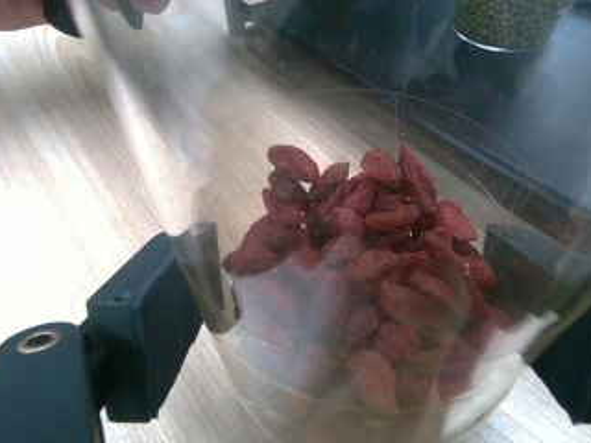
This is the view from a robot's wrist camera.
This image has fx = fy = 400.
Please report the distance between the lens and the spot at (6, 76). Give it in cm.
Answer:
24.5 centimetres.
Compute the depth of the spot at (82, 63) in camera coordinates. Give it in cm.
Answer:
25.3 centimetres.
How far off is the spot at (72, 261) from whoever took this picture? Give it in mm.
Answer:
149 millimetres.
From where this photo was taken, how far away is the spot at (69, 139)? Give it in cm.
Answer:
20.0 centimetres.
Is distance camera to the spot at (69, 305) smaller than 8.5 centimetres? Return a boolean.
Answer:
False
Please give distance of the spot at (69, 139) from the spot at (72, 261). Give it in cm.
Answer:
8.0 centimetres.
